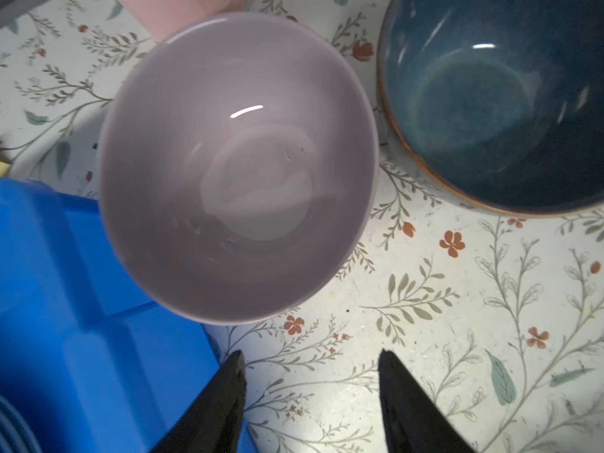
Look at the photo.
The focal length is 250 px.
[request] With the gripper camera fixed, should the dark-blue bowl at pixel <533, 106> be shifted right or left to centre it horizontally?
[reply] left
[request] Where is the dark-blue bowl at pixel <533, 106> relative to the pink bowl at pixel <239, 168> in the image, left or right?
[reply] right
